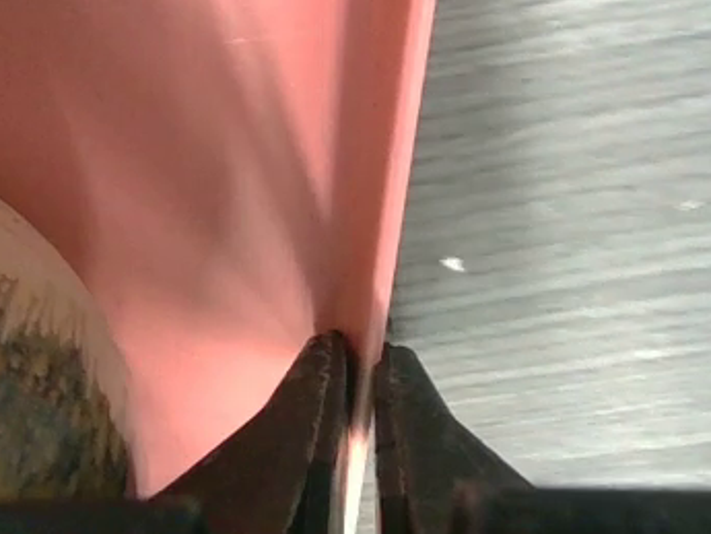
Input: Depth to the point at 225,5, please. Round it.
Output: 11 centimeters
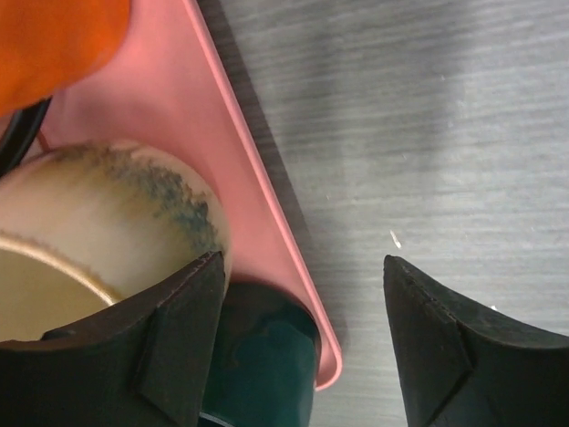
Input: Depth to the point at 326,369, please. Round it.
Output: 25 centimeters
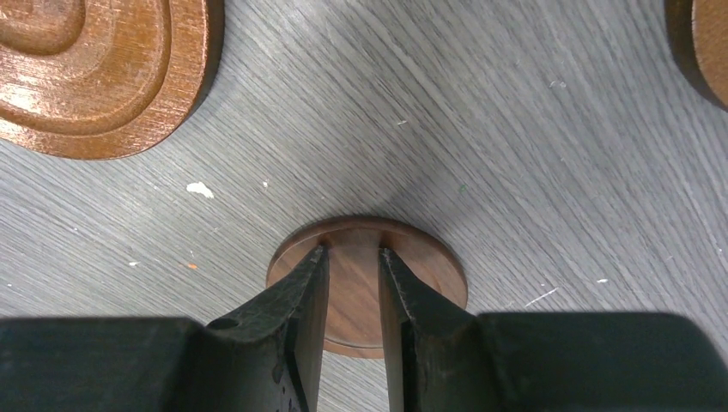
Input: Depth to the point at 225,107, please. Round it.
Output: 12 centimeters
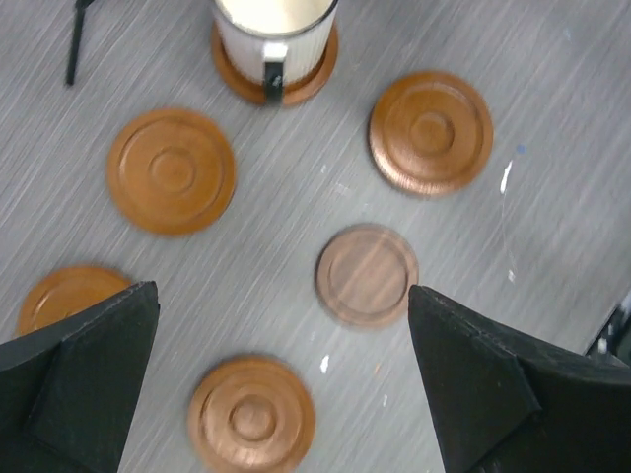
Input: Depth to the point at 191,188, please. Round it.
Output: 36 centimeters
